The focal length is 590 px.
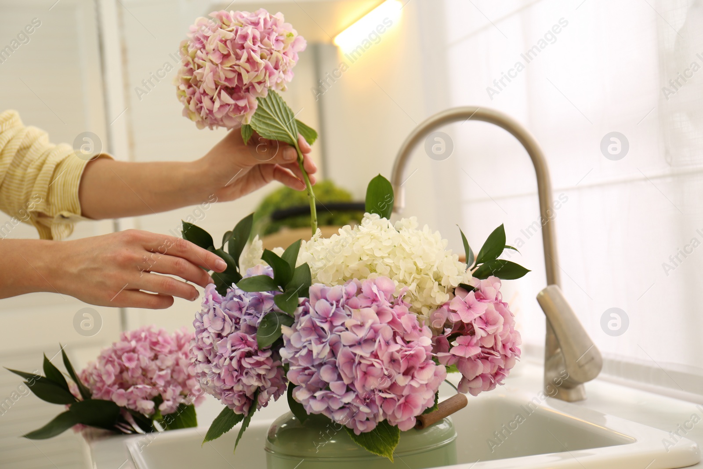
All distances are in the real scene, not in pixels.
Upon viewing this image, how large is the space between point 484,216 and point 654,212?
660 mm

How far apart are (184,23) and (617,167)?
2.17 meters

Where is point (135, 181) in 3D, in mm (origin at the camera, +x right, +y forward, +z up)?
(-364, 991, 89)

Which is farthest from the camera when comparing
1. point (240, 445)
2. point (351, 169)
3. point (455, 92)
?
point (351, 169)

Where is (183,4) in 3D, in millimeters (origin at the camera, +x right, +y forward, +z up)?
(-734, 2578, 1006)

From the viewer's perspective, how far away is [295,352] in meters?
0.44

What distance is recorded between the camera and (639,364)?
3.14ft

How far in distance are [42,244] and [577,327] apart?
67 centimetres

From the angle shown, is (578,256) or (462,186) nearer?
(578,256)

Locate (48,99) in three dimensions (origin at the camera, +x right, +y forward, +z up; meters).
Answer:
(-1.25, 2.43, 0.56)

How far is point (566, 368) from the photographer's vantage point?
78 cm

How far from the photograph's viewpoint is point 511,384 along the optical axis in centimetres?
97

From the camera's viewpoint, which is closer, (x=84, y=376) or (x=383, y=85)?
(x=84, y=376)

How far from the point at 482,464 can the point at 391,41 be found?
6.33ft

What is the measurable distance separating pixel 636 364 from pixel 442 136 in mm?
948

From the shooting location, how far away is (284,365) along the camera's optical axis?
48cm

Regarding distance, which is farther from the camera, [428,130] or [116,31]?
[116,31]

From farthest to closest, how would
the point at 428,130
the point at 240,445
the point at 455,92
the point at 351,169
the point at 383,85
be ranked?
the point at 351,169
the point at 383,85
the point at 455,92
the point at 428,130
the point at 240,445

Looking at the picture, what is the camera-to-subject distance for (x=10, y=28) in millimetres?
2379

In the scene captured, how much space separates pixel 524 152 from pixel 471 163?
26 centimetres

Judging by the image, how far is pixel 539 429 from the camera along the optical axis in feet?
2.34

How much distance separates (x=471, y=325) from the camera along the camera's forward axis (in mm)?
473

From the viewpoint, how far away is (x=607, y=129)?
1.03m
